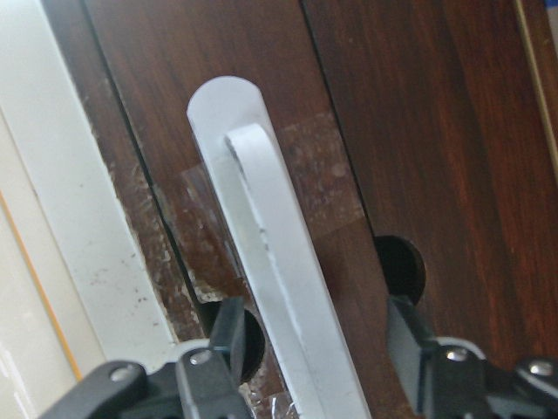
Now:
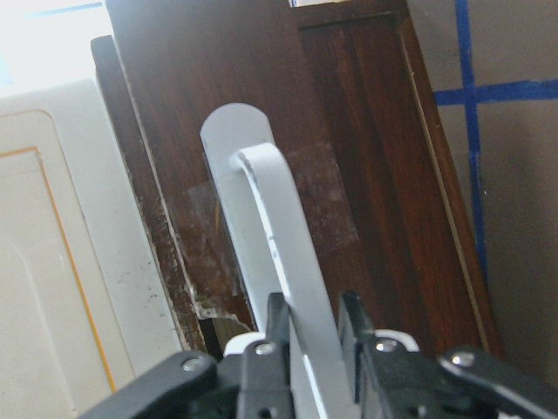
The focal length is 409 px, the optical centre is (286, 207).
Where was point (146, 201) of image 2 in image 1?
[119, 169]
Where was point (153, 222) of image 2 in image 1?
[132, 198]
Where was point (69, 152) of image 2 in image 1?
[5, 101]
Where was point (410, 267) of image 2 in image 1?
[499, 248]
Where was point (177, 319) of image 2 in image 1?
[175, 332]
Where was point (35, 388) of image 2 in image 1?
out of view
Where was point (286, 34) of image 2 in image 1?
out of view
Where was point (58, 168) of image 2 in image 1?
out of view
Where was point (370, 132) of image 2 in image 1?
[445, 53]
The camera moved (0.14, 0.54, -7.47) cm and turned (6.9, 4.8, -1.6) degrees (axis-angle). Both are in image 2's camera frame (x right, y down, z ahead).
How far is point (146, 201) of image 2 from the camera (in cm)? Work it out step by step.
In image 1: (119, 169)
Lens distortion: small
Corrected for the turn = (119, 169) rotated by (-6.9, -4.8, 1.6) degrees = (79, 213)
Shift in x = 79 − 146 = -67 px
Pixels from centre = 79 − 286 = -207 px
Depth = (focal length × move right − pixels from centre × move ahead) / shift = (409 × 0.14 − (-207) × (-7.47)) / (-67) = (57.26 − 1546.29) / (-67) = -1489.03 / (-67) = 22.2 cm
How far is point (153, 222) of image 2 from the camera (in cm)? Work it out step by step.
In image 1: (132, 198)
Lens distortion: small
Corrected for the turn = (132, 198) rotated by (-6.9, -4.8, 1.6) degrees = (90, 243)
Shift in x = 90 − 153 = -63 px
Pixels from centre = 90 − 286 = -196 px
Depth = (focal length × move right − pixels from centre × move ahead) / shift = (409 × 0.14 − (-196) × (-7.47)) / (-63) = (57.26 − 1464.12) / (-63) = -1406.86 / (-63) = 22.3 cm
